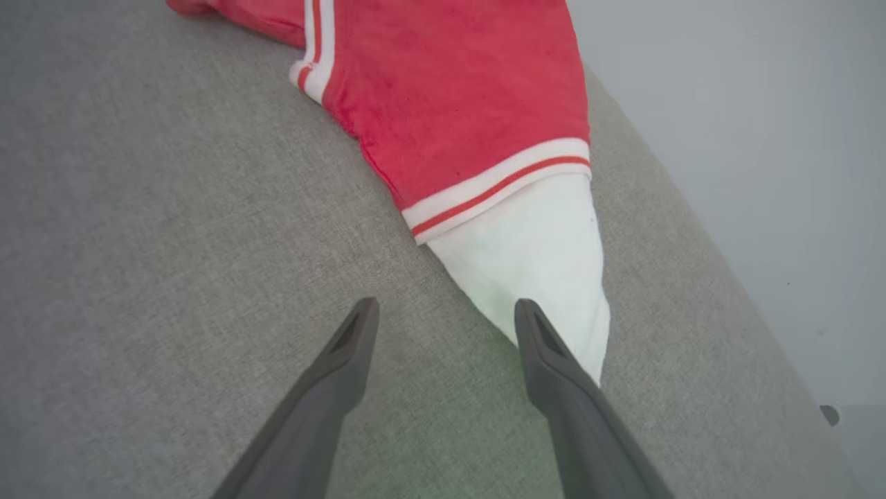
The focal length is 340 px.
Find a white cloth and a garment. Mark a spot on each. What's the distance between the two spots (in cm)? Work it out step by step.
White cloth: pixel (524, 251), depth: about 14.4 cm
Garment: pixel (444, 78), depth: about 15.6 cm
Offset in the image plane: about 8.6 cm
Depth offset = 15.6 - 14.4 = 1.2 cm
Distance = sqrt(offset in the image plane^2 + depth offset^2) = sqrt(8.6^2 + 1.2^2) = 8.7 cm
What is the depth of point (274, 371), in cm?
12.3
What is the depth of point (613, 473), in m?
0.058
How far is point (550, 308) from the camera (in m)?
0.136
